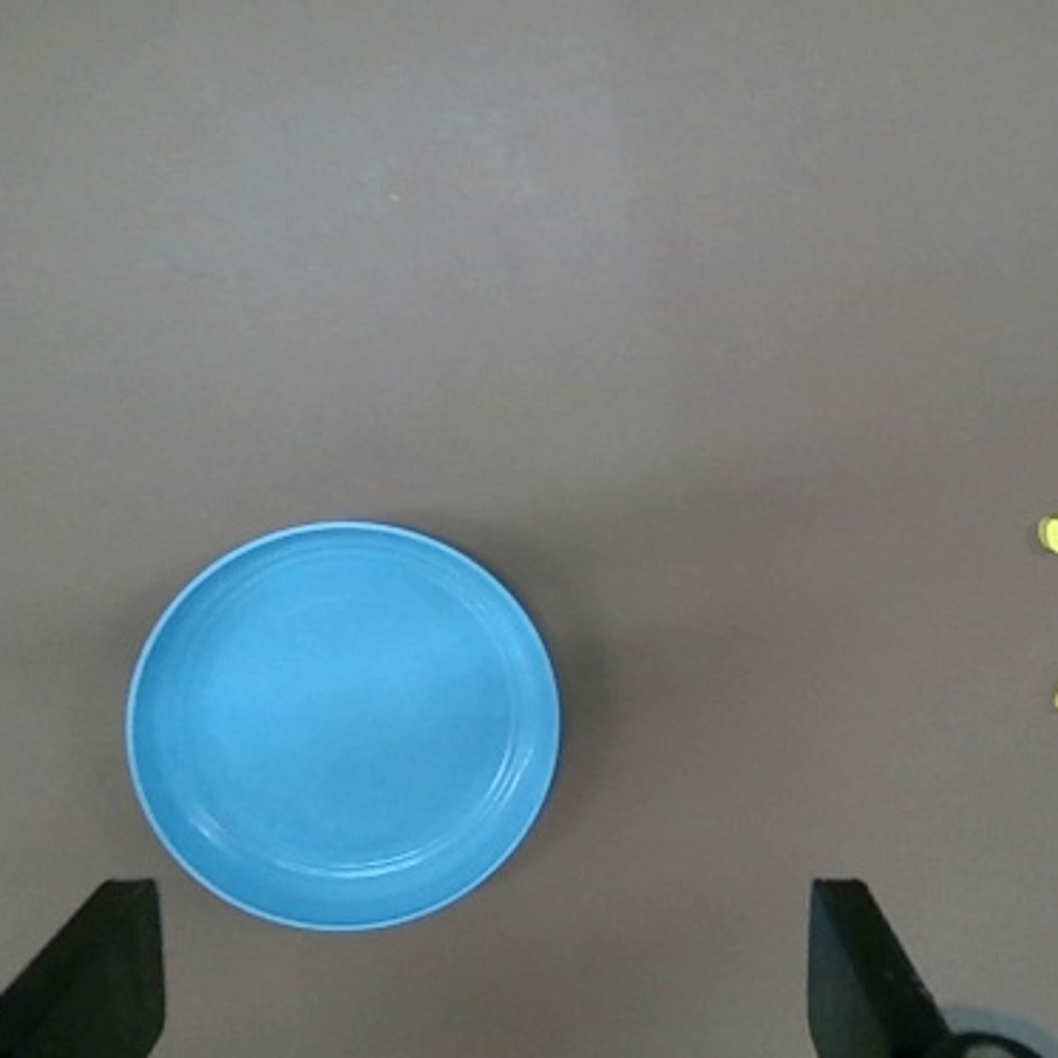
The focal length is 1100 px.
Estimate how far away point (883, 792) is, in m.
0.574
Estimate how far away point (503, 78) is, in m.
0.505
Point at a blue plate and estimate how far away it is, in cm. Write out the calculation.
Position in the image: (344, 693)
Opposite edges: (129, 726), (557, 726)
Apparent span = 557 - 129 = 428 px
True span ≈ 19.8 cm
Depth = focal length × true span / apparent span = 1100 × 19.8 / 428 = 50.9 cm
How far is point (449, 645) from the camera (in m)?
0.531
